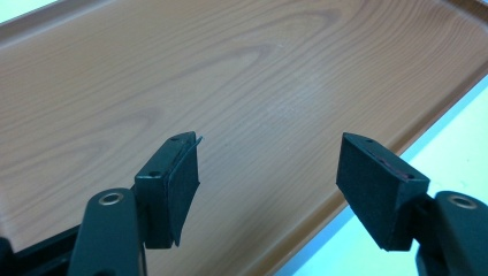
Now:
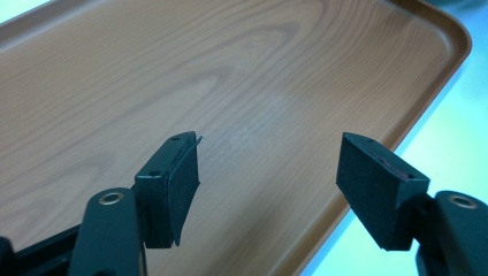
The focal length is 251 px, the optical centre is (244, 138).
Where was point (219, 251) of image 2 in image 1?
[250, 202]
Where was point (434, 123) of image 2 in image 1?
[472, 112]
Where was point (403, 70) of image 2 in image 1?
[443, 60]
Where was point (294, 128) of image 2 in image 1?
[328, 103]
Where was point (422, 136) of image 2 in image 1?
[458, 122]
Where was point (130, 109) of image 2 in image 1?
[178, 74]
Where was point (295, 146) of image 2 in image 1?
[328, 119]
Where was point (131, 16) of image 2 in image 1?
out of view
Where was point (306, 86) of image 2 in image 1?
[343, 67]
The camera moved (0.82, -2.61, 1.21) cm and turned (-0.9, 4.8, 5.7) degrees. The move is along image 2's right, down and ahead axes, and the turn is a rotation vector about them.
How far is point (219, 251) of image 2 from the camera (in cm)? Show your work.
In image 1: (250, 202)
Lens distortion: small
With the camera's turn undone = (250, 202) rotated by (0.9, -4.8, -5.7) degrees = (235, 198)
Shift in y = 198 − 251 = -53 px
Pixels from centre = 198 − 138 = 60 px
Depth = (focal length × move down − pixels from centre × move ahead) / shift = (251 × (-2.61) − 60 × 1.21) / (-53) = (-655.11 − 72.6) / (-53) = -727.71 / (-53) = 13.7 cm
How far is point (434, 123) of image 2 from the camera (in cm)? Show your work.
In image 1: (472, 112)
Lens distortion: small
With the camera's turn undone = (472, 112) rotated by (0.9, -4.8, -5.7) degrees = (433, 90)
Shift in y = 90 − 123 = -33 px
Pixels from centre = 90 − 138 = -48 px
Depth = (focal length × move down − pixels from centre × move ahead) / shift = (251 × (-2.61) − (-48) × 1.21) / (-33) = (-655.11 − (-58.08)) / (-33) = -597.03 / (-33) = 18.1 cm
